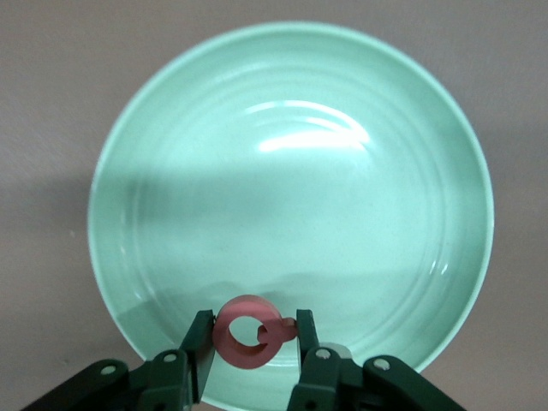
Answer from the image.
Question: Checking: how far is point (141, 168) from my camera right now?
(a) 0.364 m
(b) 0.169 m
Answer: (b)

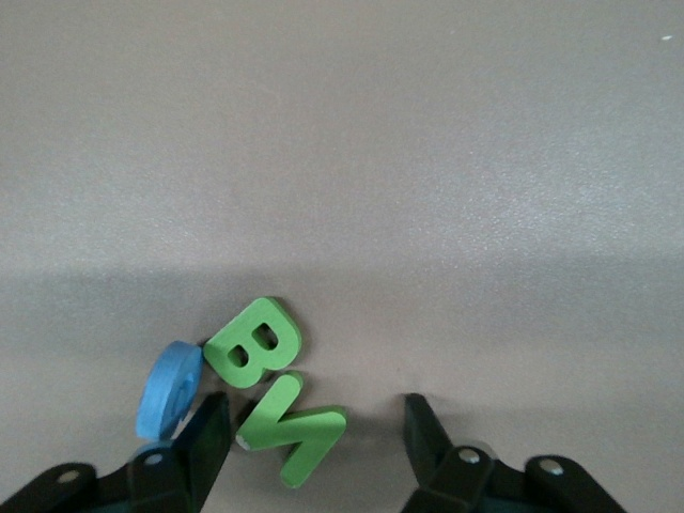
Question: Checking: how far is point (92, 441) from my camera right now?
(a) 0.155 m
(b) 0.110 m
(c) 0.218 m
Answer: (a)

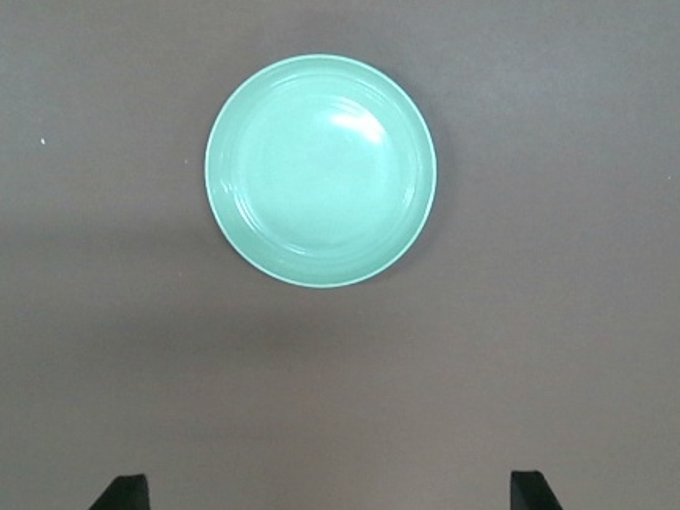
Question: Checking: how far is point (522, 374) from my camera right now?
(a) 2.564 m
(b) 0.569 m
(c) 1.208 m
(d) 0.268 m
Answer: (b)

